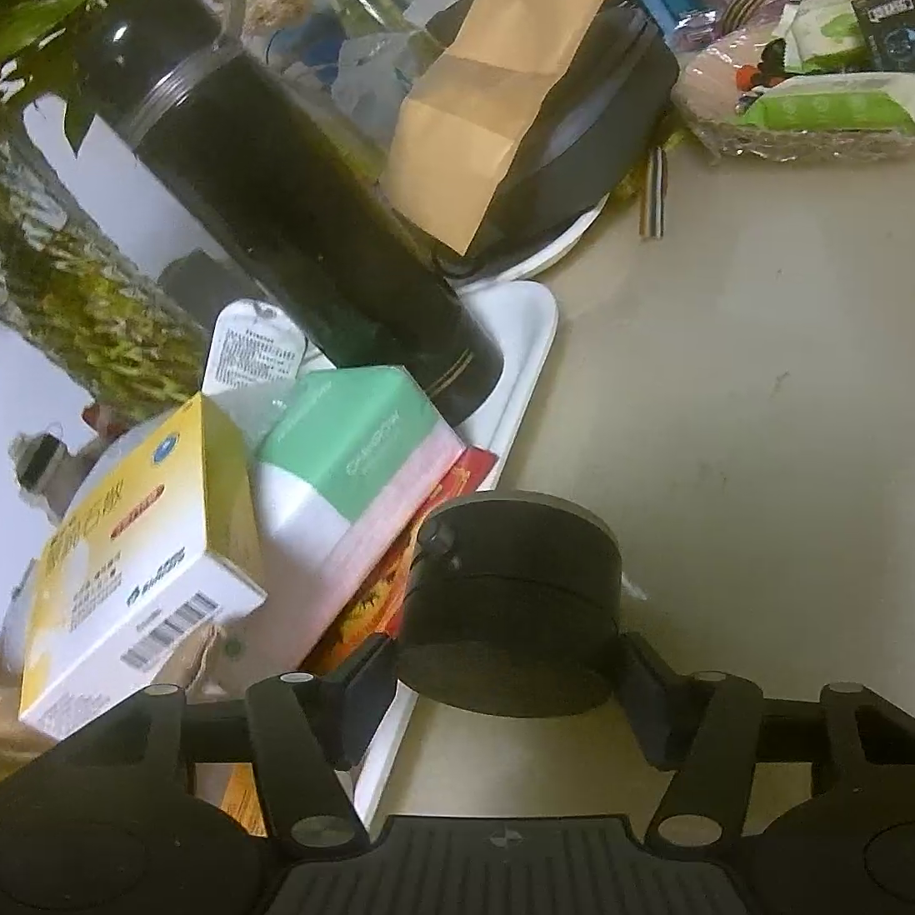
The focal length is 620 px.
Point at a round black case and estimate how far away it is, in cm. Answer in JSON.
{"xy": [511, 601], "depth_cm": 13.1}
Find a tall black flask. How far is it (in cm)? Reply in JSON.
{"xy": [294, 226], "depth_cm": 21.8}
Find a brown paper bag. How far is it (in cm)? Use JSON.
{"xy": [502, 92], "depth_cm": 25.9}
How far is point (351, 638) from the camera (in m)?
0.225
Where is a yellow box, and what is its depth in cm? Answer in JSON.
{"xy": [136, 567], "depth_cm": 17.2}
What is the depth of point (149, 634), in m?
0.165
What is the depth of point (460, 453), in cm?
24.8
